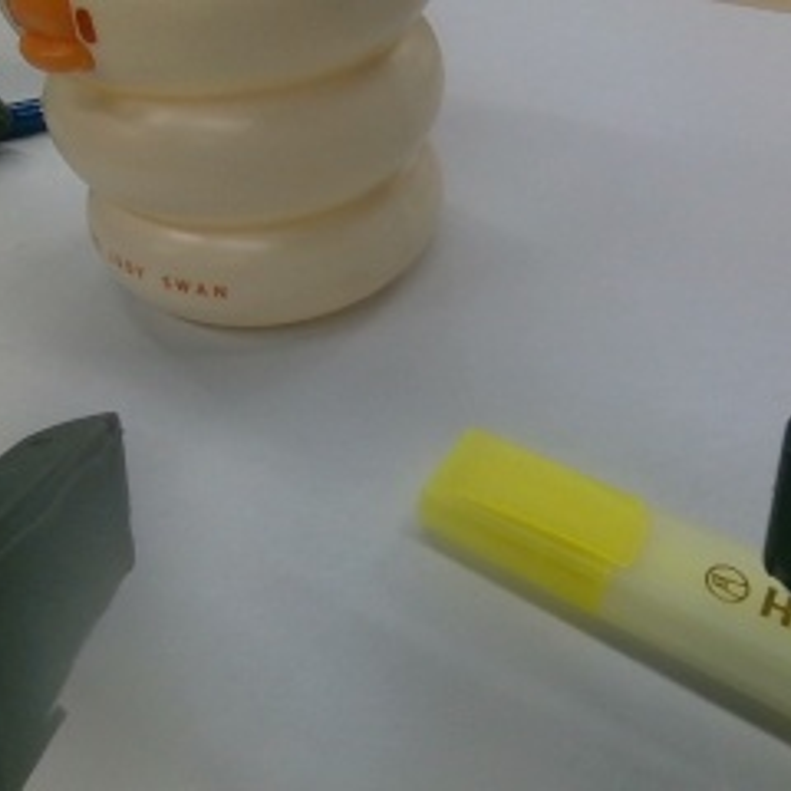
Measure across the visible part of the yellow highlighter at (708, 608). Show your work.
True size: about 2.6 cm
Edges: (672, 675), (742, 548)
Size in the image = sqrt((742 - 672)^2 + (675 - 548)^2) = 145 px
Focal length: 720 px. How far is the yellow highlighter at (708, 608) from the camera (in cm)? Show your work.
Distance from the camera = focal length * true size / size in the image = 720 * 2.6 / 145 = 12.9 cm
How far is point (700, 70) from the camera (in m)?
0.292
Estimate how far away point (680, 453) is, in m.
0.162
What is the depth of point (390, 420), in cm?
17.3
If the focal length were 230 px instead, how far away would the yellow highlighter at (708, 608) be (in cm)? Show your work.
Distance from the camera = focal length * true size / size in the image = 230 * 2.6 / 145 = 4.1 cm
